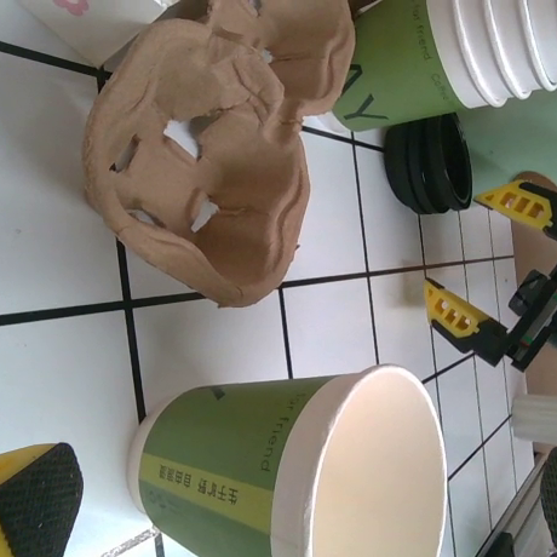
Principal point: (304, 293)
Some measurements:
To reach the brown pulp cup carrier, what x, y, z offset in mm should be added to the fingertip position? Axes are the camera's: x right, y down, z forward. [-51, -130, 110]
